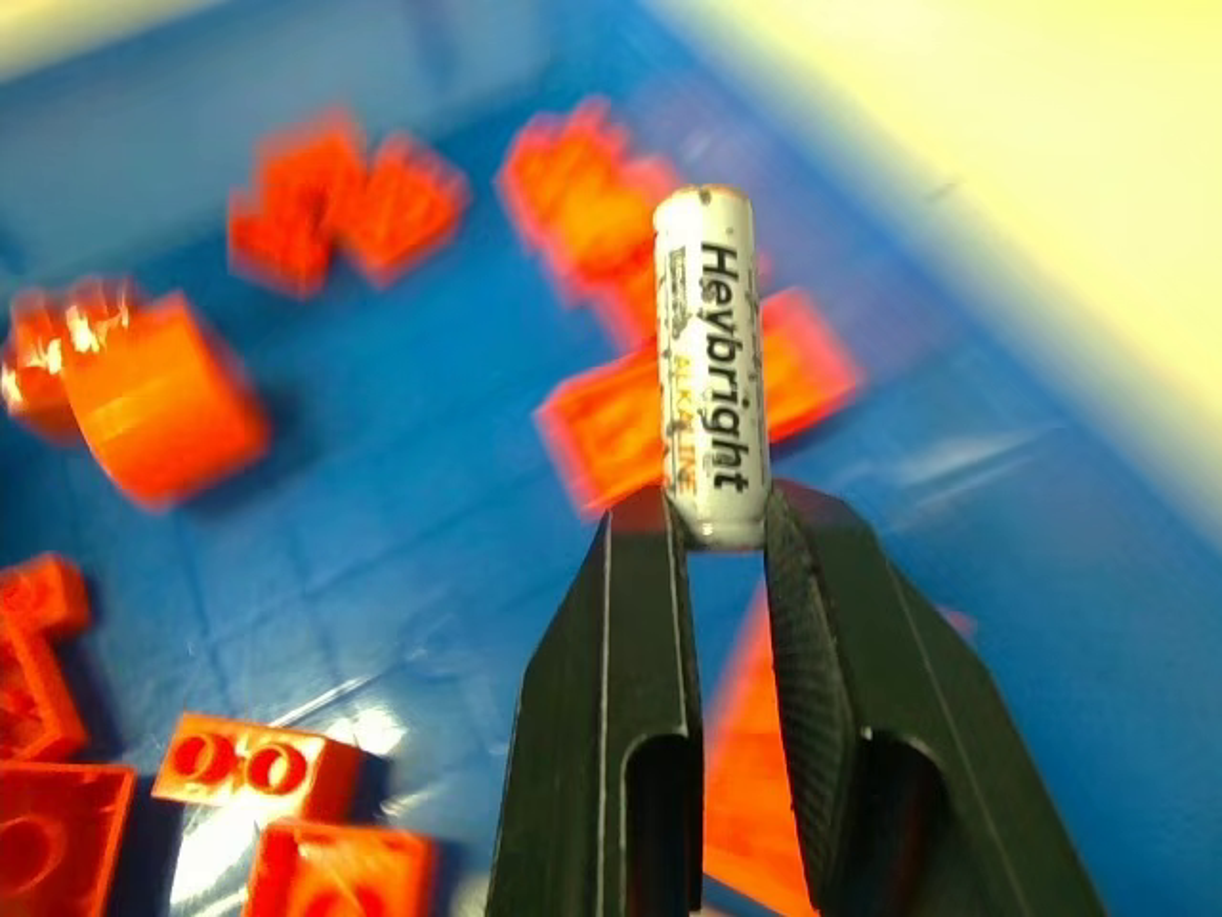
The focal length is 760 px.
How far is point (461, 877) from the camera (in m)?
0.149
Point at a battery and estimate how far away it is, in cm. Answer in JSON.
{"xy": [713, 365], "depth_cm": 10.0}
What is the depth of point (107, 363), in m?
0.186
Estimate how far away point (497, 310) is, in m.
0.221
